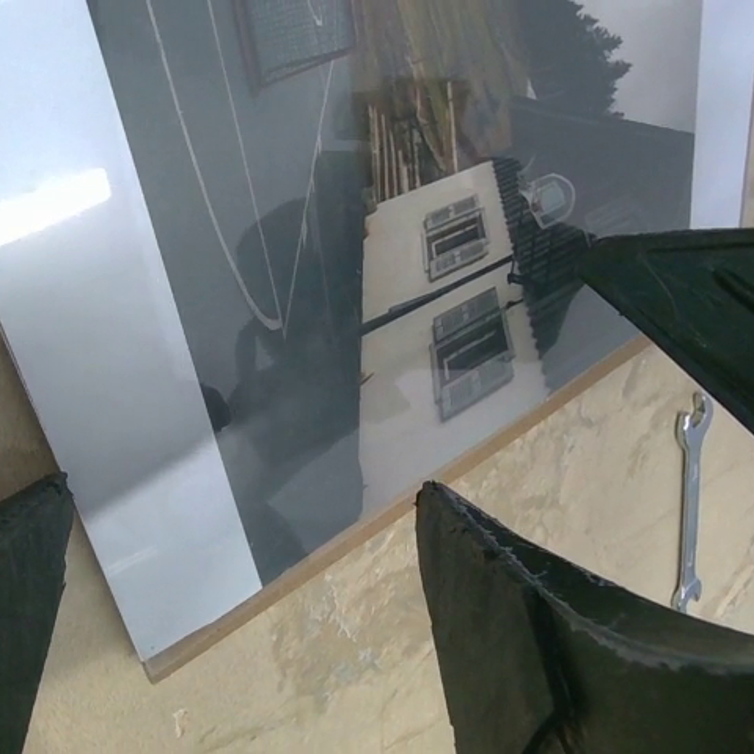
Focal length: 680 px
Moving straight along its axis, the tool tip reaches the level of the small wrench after 119 millimetres.
